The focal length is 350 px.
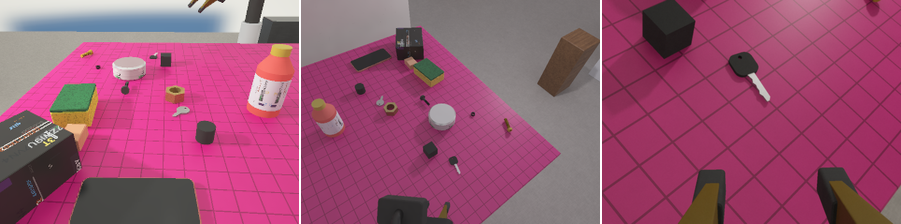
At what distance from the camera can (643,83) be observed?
0.905 ft

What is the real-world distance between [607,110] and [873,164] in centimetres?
21.9

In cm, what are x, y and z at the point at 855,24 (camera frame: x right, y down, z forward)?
(11.4, -9.6, 38.4)

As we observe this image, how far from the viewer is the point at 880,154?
0.30 meters

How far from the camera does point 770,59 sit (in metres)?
0.33

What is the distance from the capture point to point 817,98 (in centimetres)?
31.6

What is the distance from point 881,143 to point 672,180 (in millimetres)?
184

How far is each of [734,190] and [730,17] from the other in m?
0.17

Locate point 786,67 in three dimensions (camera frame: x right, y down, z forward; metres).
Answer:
(0.033, -0.042, 0.325)

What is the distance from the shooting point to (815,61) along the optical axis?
1.113 feet

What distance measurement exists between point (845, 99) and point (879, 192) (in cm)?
9.0

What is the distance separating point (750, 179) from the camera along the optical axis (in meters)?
0.26

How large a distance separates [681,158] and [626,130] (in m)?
0.05

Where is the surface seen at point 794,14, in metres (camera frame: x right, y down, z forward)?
(0.045, -0.102, 0.365)

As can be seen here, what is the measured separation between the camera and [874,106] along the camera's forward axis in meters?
0.33

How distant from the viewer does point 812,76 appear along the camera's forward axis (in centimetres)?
32.8

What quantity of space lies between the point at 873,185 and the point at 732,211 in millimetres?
121

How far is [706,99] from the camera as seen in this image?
284mm
